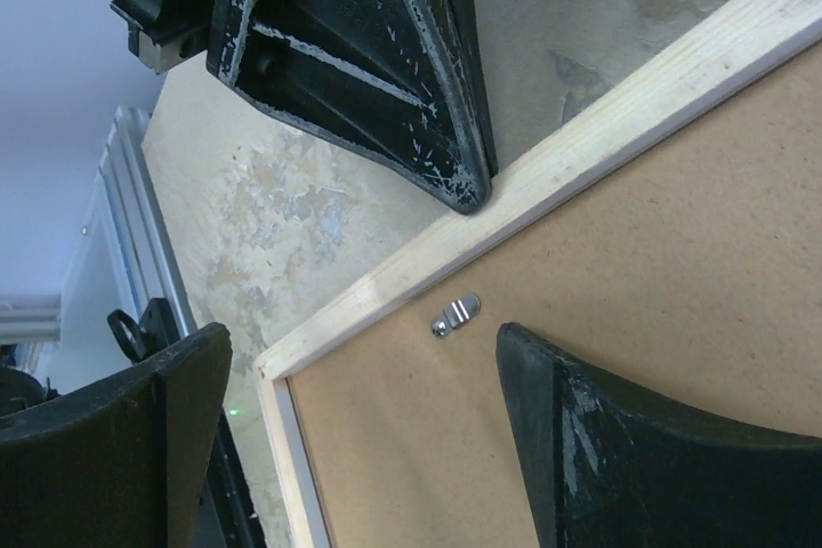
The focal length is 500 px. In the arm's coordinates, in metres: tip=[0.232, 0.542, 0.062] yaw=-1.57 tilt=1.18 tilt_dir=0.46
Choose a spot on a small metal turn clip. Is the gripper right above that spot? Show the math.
Small metal turn clip: pixel (461, 308)
Going straight down, the gripper lands at: (439, 331)
Error right in the image ≈ 0.010 m
Error up in the image ≈ 0.008 m
Image right, in the arm's axes = (cos(yaw), sin(yaw)) = (cos(-1.57), sin(-1.57)) = (0.001, -1.000)
Image up, in the arm's axes = (-sin(yaw), cos(yaw)) = (1.000, 0.001)
Move = error right · image right + error up · image up = 0.010 · (0.001, -1.000) + 0.008 · (1.000, 0.001) = (0.008, -0.010) m
Target = tip + move = (0.232, 0.542) + (0.008, -0.010) = (0.240, 0.532) m
Length of the move = √(0.008² + (-0.010)²) = 0.013 m
Lined up (within 0.02 m)? 0.013 < 0.02, so yes
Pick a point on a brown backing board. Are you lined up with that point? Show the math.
Brown backing board: pixel (674, 276)
Going straight down, the gripper lands at: (439, 331)
Error right in the image ≈ 0.073 m
Error up in the image ≈ 0.014 m
Image right, in the arm's axes = (cos(yaw), sin(yaw)) = (cos(-1.57), sin(-1.57)) = (0.001, -1.000)
Image up, in the arm's axes = (-sin(yaw), cos(yaw)) = (1.000, 0.001)
Move = error right · image right + error up · image up = 0.073 · (0.001, -1.000) + 0.014 · (1.000, 0.001) = (0.014, -0.073) m
Target = tip + move = (0.232, 0.542) + (0.014, -0.073) = (0.246, 0.469) m
Length of the move = √(0.014² + (-0.073)²) = 0.074 m
Lined up (within 0.02 m)? 0.074 ≥ 0.02, so no
